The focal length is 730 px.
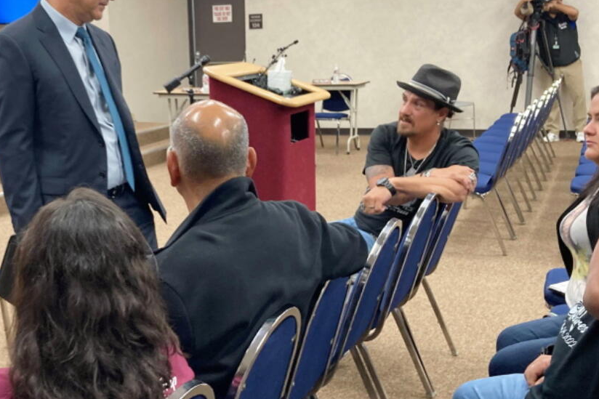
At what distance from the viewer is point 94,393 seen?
1056 millimetres

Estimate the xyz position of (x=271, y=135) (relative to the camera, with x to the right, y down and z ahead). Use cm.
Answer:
(-17, -39, 449)

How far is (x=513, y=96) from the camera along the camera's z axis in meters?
8.06

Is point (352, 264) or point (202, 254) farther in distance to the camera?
point (352, 264)

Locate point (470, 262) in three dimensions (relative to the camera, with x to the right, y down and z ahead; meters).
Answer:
(1.00, 0.37, 4.27)

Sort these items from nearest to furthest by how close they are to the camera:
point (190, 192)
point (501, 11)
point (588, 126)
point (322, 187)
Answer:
point (190, 192), point (588, 126), point (322, 187), point (501, 11)

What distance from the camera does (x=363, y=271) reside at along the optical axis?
1847 millimetres

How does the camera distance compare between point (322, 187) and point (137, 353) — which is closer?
point (137, 353)

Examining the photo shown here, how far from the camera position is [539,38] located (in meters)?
7.80

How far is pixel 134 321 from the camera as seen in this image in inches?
43.6

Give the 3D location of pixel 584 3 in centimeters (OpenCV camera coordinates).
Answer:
(306, -210, 789)

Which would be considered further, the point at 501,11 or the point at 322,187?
the point at 501,11

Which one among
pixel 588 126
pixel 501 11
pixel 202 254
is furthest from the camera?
pixel 501 11

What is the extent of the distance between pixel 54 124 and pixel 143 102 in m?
6.90

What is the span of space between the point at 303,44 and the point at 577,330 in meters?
7.93

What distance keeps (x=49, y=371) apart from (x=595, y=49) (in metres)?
8.02

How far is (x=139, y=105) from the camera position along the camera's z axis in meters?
8.91

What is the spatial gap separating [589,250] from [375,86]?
712cm

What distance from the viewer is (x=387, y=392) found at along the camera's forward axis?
8.97 ft

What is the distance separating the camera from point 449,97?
2.72 metres

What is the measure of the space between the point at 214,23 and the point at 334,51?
5.78ft

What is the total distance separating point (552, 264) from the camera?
418 centimetres

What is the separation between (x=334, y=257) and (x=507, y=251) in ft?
10.1
